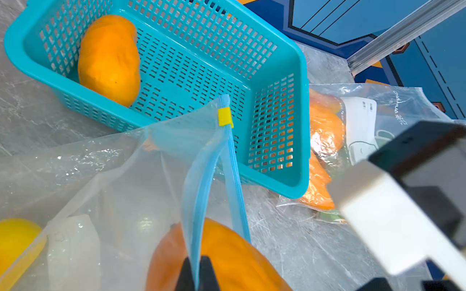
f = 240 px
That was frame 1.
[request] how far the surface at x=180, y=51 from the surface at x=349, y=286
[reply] ~0.479 meters
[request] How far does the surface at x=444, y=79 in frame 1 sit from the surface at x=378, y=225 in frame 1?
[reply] ~0.772 meters
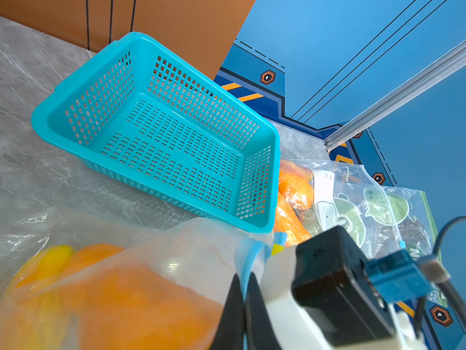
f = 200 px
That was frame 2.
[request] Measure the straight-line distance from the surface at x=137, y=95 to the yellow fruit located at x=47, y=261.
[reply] ~0.315 meters
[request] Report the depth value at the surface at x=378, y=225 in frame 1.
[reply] ~0.089 meters
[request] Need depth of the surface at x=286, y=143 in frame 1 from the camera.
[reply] ~0.364 meters
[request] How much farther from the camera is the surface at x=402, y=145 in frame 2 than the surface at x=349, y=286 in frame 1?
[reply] 0.176 meters
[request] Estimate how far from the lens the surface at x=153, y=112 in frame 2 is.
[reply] ~0.436 meters
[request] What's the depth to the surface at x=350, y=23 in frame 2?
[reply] ~0.443 meters
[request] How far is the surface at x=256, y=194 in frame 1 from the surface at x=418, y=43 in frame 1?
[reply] ~0.643 meters
